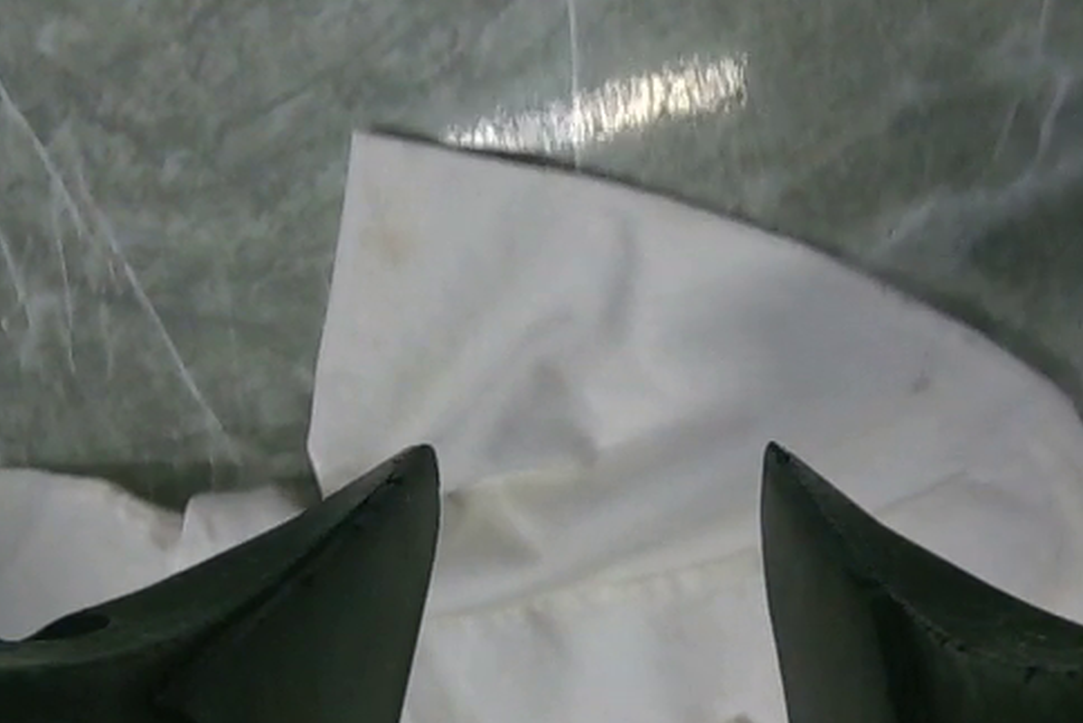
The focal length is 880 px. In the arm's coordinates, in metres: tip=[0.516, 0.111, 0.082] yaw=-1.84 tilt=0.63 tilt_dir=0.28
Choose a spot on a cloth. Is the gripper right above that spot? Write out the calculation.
Cloth: pixel (600, 348)
Going straight down, the gripper lands at: (702, 352)
Error right in the picture ≈ -0.024 m
Error up in the picture ≈ -0.002 m
Picture right, in the arm's axes = (cos(yaw), sin(yaw)) = (cos(-1.84), sin(-1.84)) = (-0.266, -0.964)
Picture up, in the arm's axes = (-sin(yaw), cos(yaw)) = (0.964, -0.266)
Move = error right · picture right + error up · picture up = -0.024 · (-0.266, -0.964) + (-0.002) · (0.964, -0.266) = (0.004, 0.024) m
Goal = tip + move = (0.516, 0.111) + (0.004, 0.024) = (0.520, 0.135) m
Length of the move = √(0.004² + 0.024²) = 0.024 m
Lined up (within 0.02 m)? 0.024 ≥ 0.02, so no
